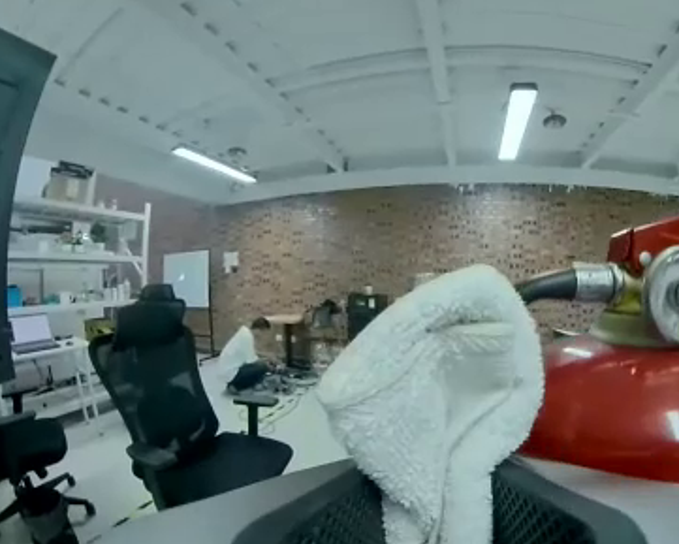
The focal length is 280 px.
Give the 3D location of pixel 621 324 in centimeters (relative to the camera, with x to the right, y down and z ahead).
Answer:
(10.6, 1.8, 7.2)

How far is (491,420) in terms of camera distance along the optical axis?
0.238 feet

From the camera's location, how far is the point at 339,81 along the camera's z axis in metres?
2.348

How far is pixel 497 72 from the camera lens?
5.999 ft

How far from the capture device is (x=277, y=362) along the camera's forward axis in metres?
3.783

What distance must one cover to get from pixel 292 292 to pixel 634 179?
4.872m

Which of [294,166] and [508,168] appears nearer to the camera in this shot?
[508,168]

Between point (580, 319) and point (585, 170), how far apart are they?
1917 mm

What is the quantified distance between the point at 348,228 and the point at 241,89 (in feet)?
6.761

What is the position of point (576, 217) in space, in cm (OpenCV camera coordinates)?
(278.4, -76.1, 262.9)

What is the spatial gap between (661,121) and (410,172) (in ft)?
9.575

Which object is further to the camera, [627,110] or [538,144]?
[538,144]

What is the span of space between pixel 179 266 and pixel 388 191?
3.420 meters

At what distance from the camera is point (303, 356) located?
11.975 feet

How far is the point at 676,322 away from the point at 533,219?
11.848 ft

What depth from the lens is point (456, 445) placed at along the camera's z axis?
0.072 m

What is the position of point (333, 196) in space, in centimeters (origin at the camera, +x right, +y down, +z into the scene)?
(-9.6, -101.9, 393.0)

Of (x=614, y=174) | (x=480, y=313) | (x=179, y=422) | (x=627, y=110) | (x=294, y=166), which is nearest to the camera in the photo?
(x=480, y=313)

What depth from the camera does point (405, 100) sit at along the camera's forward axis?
2498 mm

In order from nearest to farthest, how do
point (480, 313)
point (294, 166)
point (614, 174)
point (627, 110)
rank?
point (480, 313) < point (627, 110) < point (614, 174) < point (294, 166)

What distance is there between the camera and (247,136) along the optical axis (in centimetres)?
340.6

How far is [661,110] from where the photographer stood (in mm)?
1351

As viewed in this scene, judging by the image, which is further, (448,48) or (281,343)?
(281,343)
